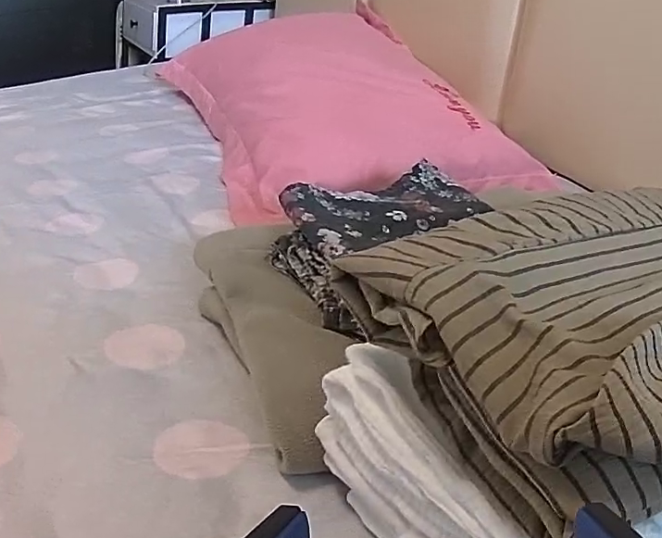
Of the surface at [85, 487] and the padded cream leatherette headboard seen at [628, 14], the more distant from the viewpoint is the padded cream leatherette headboard seen at [628, 14].
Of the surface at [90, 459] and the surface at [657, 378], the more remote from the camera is the surface at [90, 459].
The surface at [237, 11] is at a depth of 176.3 centimetres.
